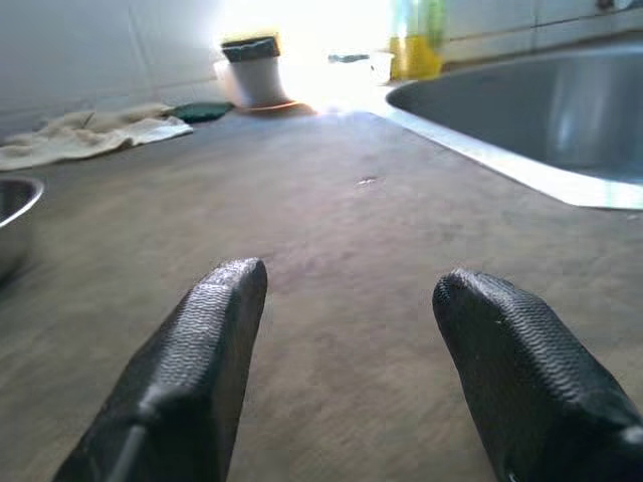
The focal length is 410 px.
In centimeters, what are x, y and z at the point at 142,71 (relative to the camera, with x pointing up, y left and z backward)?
(22.0, 24.4, -53.0)

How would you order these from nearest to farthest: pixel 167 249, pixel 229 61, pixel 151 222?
pixel 167 249 < pixel 151 222 < pixel 229 61

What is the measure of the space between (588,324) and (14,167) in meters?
0.50

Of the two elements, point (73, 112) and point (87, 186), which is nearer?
point (87, 186)

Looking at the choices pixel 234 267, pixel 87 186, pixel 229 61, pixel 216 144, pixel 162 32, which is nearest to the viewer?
pixel 234 267

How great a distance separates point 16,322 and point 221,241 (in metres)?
0.09

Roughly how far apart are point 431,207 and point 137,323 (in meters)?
0.14

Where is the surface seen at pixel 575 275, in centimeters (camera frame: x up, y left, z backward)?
(-1.2, -8.5, -14.0)

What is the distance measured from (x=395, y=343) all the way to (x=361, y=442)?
3.4cm

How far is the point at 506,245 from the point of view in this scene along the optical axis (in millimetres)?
163

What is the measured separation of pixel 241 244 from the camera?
19.6 centimetres

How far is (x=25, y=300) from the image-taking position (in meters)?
0.18

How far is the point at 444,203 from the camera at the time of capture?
204 mm

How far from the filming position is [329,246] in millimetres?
182

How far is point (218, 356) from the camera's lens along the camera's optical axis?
0.06m

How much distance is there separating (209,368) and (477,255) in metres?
0.12

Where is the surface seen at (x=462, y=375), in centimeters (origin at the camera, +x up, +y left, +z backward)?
(-3.2, -3.1, -9.5)

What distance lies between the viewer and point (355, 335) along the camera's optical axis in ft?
0.42

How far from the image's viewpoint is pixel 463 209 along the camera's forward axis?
0.20 meters

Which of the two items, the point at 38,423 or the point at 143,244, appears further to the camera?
the point at 143,244

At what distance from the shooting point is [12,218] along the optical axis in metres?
0.18

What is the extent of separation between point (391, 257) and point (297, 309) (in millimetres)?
46

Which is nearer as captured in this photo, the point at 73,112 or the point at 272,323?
the point at 272,323
